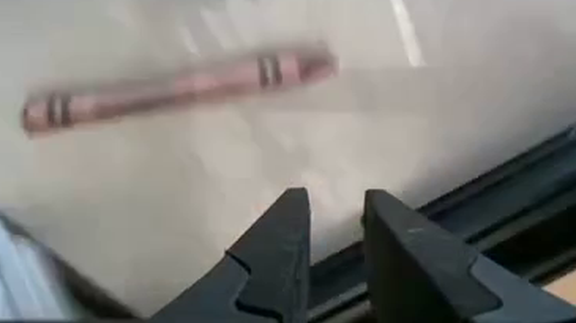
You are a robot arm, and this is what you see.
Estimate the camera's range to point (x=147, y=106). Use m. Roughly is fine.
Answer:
0.15 m
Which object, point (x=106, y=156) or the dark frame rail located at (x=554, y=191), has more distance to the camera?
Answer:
The dark frame rail located at (x=554, y=191)
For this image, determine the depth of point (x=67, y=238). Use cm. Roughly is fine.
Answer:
18 cm
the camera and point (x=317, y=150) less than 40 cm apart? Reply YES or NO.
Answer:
YES
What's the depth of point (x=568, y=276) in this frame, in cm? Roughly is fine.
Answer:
23 cm
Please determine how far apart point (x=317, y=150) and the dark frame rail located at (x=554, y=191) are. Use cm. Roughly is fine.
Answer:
10 cm
